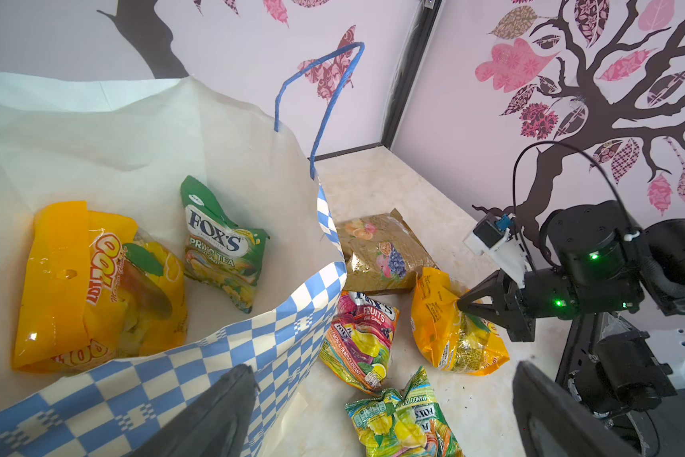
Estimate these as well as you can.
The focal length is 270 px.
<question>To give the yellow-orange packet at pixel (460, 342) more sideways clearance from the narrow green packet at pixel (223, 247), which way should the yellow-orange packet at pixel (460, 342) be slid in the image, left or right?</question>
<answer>right</answer>
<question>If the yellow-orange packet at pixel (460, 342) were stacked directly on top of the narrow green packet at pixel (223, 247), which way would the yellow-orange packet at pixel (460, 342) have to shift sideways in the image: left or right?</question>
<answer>left</answer>
